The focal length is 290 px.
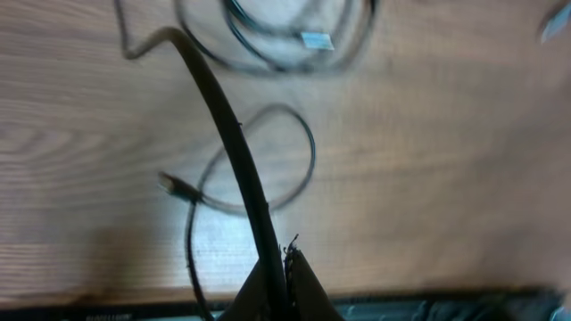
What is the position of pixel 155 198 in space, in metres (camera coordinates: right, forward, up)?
(-0.138, 0.305, -0.039)

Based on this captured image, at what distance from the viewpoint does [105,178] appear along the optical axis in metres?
0.289

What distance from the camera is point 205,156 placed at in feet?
0.983

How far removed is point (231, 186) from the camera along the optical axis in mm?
316

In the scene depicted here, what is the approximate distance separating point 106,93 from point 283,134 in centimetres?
17.1

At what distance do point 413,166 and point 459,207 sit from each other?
100mm

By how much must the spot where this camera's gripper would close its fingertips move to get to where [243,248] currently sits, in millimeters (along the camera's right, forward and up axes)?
(-51, 249, -70)

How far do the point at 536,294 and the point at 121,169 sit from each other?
0.629 metres

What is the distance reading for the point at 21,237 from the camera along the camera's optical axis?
29.3 cm

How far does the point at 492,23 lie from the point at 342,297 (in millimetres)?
377

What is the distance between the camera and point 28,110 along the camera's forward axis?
0.257m

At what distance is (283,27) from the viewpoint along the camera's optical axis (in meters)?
0.272

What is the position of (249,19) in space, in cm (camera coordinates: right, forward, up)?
(-3.4, 26.4, 13.0)

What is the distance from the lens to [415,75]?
1.020 ft

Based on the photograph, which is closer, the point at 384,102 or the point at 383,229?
the point at 384,102

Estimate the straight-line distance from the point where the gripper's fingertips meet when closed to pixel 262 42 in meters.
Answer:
0.231

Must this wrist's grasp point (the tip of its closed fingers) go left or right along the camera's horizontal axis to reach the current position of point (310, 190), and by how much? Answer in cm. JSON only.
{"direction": "right", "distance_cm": 2.8}

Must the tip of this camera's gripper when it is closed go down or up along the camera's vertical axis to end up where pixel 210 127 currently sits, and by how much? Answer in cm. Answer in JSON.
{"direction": "up", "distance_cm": 6.8}

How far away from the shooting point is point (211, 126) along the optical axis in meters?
0.290

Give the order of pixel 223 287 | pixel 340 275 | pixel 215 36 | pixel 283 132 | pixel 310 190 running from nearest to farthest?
pixel 215 36
pixel 283 132
pixel 310 190
pixel 223 287
pixel 340 275

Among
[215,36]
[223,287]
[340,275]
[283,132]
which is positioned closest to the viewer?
[215,36]

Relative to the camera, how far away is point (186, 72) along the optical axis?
27.0 cm

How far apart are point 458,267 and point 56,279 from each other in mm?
514

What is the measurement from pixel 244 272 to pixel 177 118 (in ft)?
0.659

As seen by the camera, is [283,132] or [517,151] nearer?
[283,132]

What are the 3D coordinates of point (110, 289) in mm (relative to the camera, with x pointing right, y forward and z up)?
(-203, 331, -148)

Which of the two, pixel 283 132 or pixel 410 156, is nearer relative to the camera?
pixel 283 132
